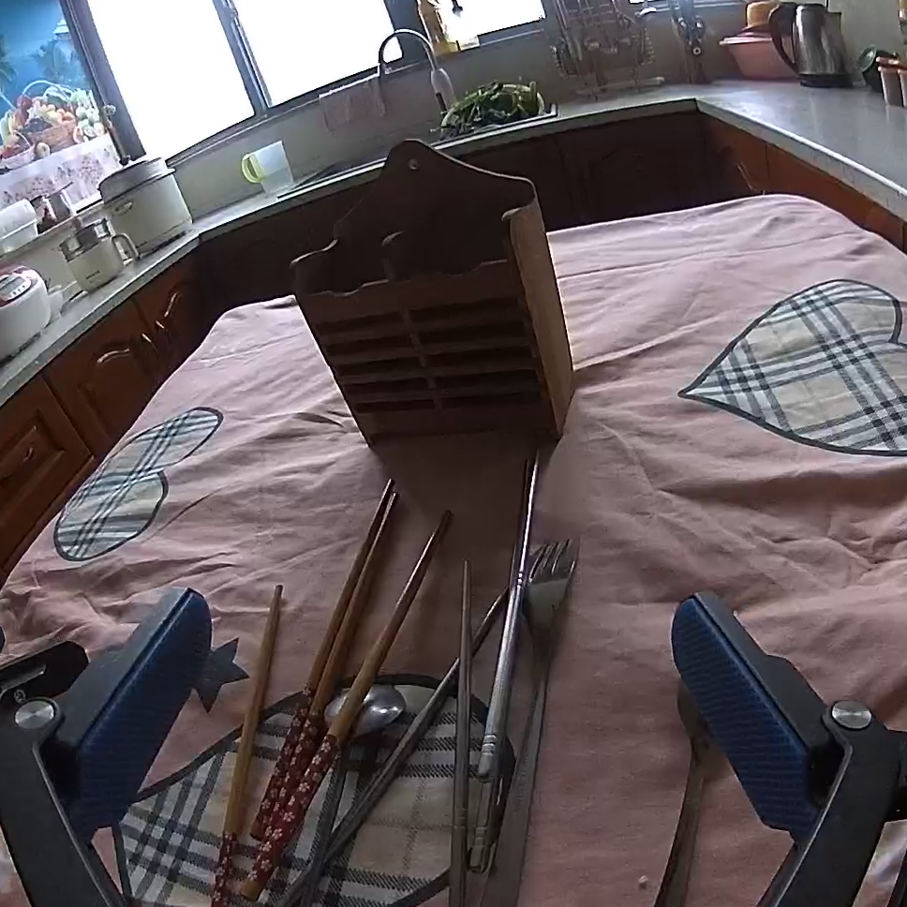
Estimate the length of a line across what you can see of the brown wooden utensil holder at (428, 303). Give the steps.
Physical size ≈ 18.8 cm
Edges: (396, 147), (457, 432)
Apparent size = sqrt((457 - 396)^2 + (432 - 147)^2) = 291 px
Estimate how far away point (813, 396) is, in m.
0.29
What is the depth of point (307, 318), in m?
0.35
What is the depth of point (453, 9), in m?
1.56
